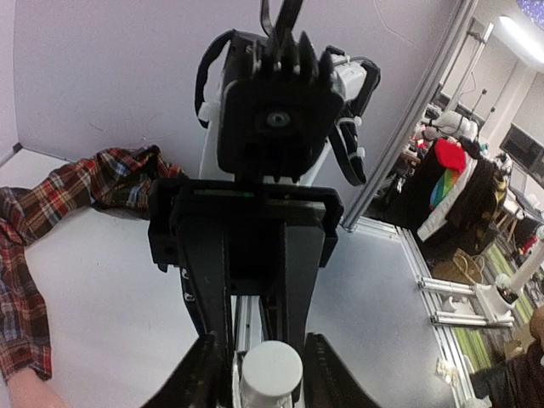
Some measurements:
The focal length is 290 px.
Do you think pixel [248, 317] or pixel [333, 287] is closer to the camera? -> Pixel [248, 317]
Do you think pixel [246, 19] or pixel [361, 70] is closer to the camera? -> Pixel [361, 70]
Do you think pixel [123, 370] or pixel [300, 341] is closer to the camera? -> Pixel [300, 341]
How far is pixel [361, 70] to pixel [333, 287]? -> 46.9 cm
Looking at this photo, what's the depth of pixel [308, 25]? -> 52.3 cm
Pixel [246, 19] to pixel [248, 317], how far? -> 59.1 cm
